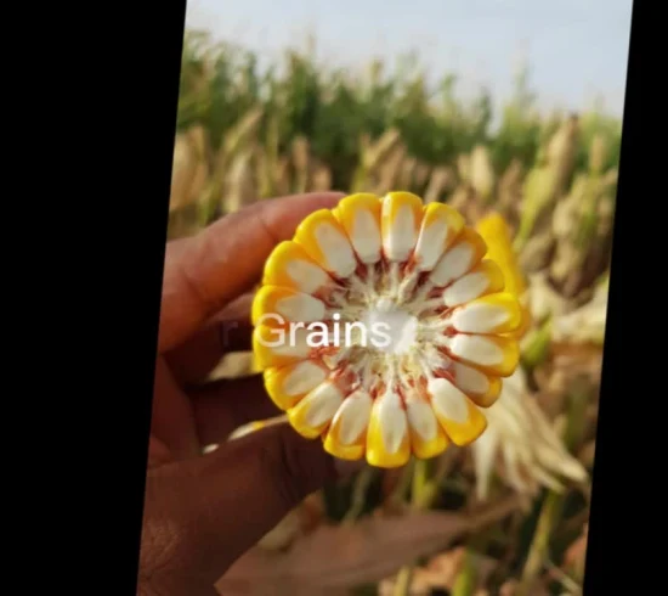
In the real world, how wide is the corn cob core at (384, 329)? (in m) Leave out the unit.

0.050

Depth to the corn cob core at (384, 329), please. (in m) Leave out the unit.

0.240

